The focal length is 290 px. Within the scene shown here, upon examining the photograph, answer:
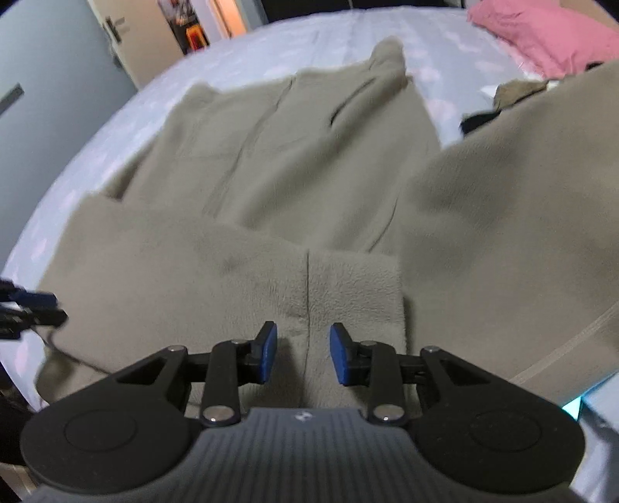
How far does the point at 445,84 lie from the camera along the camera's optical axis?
389 millimetres

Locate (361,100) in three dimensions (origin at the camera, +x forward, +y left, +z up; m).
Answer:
(0.333, -0.069, 0.207)

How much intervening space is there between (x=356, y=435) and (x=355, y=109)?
357mm

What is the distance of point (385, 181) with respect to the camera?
25.2 cm

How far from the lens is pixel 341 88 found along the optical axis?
0.381 meters

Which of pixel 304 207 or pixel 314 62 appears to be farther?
pixel 314 62

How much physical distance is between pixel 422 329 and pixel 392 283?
52 millimetres

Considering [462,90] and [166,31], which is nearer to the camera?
[462,90]

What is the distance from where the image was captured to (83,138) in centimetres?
128.7

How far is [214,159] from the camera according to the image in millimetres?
356

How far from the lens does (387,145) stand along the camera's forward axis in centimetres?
28.3

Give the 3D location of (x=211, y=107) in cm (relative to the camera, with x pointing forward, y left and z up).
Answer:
(46.9, 18.0, 28.5)

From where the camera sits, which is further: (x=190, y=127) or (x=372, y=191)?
(x=190, y=127)

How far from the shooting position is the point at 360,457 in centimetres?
4.4

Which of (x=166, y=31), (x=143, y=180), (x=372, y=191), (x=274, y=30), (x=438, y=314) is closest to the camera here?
(x=438, y=314)

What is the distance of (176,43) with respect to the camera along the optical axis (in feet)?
5.862

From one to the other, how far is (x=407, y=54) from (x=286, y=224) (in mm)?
540

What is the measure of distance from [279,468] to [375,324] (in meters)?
0.110

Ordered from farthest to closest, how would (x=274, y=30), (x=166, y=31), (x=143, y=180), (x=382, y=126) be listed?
(x=166, y=31)
(x=274, y=30)
(x=143, y=180)
(x=382, y=126)

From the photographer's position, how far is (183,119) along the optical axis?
0.463 meters

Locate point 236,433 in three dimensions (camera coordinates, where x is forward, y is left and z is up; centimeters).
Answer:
(5.0, 1.4, -3.5)

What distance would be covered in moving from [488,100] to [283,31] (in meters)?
0.912

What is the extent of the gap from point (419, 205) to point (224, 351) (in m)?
0.164
